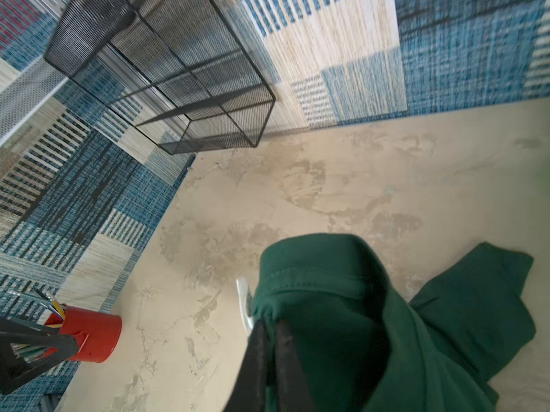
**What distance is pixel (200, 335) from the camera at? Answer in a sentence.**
It's 40.3 centimetres away.

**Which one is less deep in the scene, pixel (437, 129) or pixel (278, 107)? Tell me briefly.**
Pixel (437, 129), by the look of it.

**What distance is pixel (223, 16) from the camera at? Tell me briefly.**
40.3 centimetres, roughly.

